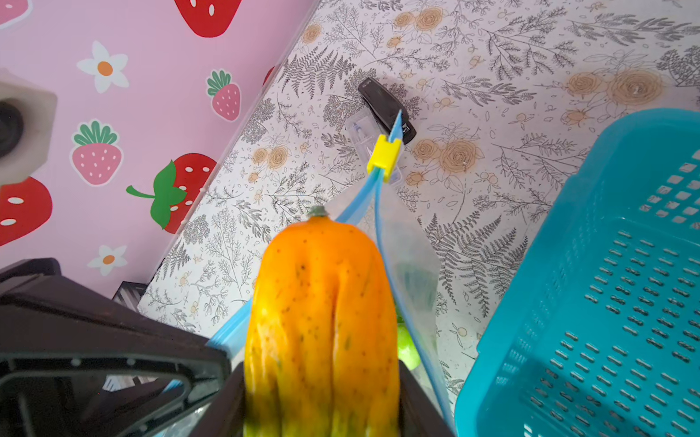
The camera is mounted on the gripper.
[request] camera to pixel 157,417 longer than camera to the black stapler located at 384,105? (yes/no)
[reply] No.
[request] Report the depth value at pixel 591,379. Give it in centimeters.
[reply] 27.9 centimeters.
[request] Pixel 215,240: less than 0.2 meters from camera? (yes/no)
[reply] No.
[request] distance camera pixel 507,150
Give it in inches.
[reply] 14.1 inches.
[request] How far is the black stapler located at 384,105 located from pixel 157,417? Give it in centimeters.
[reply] 36.9 centimeters.
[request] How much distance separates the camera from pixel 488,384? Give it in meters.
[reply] 0.217 meters.
